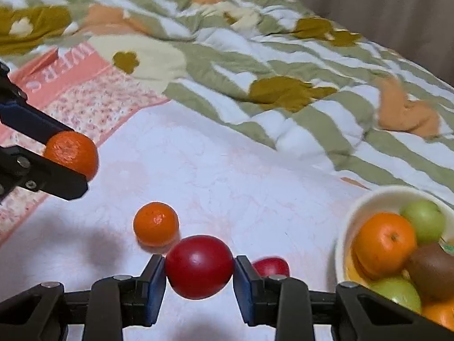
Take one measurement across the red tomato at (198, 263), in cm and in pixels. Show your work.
Real size ≈ 2.7 cm
Edges: (187, 237), (212, 295)
Size in pixels = √((212 - 187)² + (295 - 237)²) = 63 px
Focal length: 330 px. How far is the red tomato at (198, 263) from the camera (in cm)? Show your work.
Distance from the camera = focal length × real size / size in pixels = 330 × 2.7 / 63 = 14.1 cm
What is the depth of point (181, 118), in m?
0.396
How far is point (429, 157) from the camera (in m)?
0.658
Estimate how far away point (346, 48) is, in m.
0.915
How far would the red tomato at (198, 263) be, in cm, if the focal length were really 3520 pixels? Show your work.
Distance from the camera = focal length × real size / size in pixels = 3520 × 2.7 / 63 = 150.9 cm
